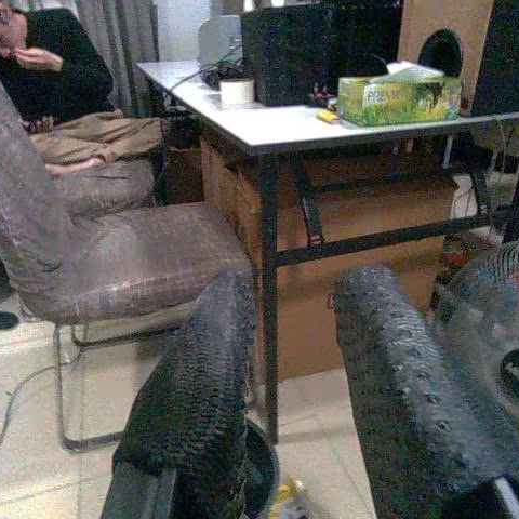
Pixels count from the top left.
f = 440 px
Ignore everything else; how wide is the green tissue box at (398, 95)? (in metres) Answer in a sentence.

For the green tissue box at (398, 95), the width is 0.084 m.

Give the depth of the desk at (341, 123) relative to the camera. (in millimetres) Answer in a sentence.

The distance from the camera to the desk at (341, 123) is 758 mm.

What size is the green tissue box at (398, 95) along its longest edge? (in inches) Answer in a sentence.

The physical length of the green tissue box at (398, 95) comes to roughly 8.1 in.

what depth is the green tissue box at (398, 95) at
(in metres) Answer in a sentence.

The green tissue box at (398, 95) lies at roughly 0.720 m from the camera.

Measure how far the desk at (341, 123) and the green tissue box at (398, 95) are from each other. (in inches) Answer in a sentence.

Measured point to point, the desk at (341, 123) and the green tissue box at (398, 95) are 4.0 in apart.

